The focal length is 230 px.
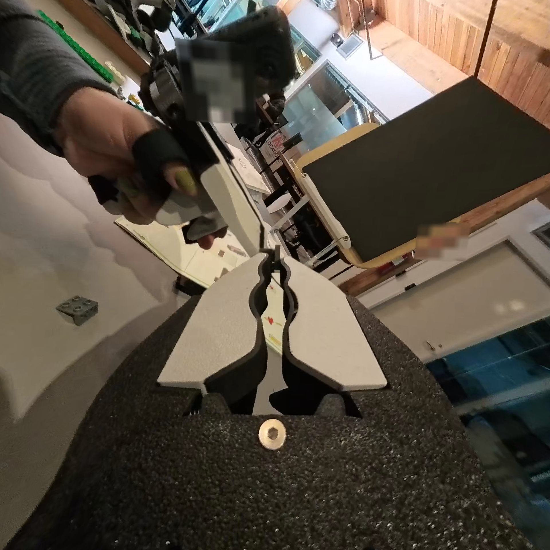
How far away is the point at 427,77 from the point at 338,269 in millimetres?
3366

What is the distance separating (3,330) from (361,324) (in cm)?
18.9

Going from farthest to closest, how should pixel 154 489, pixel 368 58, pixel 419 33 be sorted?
pixel 368 58 → pixel 419 33 → pixel 154 489

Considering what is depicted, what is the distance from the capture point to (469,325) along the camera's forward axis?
120.31 inches

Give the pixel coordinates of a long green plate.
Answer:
[86,56]

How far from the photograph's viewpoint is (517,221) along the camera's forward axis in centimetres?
292.8

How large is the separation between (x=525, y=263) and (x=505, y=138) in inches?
141.02

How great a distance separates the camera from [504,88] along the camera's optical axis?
3.013 metres

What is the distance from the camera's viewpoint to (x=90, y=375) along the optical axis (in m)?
0.149

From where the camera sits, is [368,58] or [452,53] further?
[368,58]

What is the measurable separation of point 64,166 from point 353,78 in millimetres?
5884

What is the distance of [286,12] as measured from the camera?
3976 millimetres

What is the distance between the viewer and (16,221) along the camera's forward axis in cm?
16.3

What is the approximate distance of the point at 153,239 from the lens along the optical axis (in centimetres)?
26.4

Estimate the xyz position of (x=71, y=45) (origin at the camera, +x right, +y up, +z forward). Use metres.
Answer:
(-0.293, 0.331, 0.333)

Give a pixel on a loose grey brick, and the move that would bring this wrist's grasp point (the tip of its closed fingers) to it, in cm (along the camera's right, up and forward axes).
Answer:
[78,309], offset (-13.4, -3.3, 1.3)

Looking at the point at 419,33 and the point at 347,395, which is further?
the point at 419,33

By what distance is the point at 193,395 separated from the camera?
61 millimetres

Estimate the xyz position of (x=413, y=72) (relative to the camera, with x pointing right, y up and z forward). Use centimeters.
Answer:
(230.0, 335.4, 382.4)
